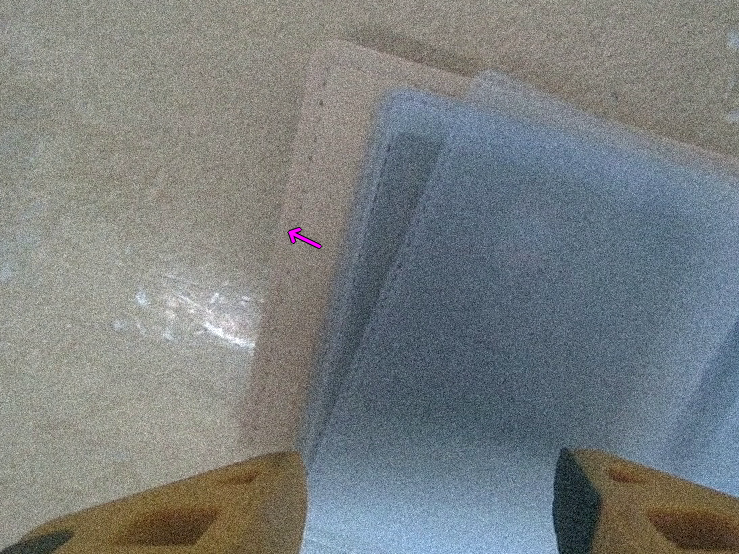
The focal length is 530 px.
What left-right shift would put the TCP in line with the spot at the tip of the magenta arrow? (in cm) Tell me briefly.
I'd say 2.7 centimeters left.
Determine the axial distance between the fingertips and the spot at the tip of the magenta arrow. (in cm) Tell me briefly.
Approximately 2.5 centimeters.
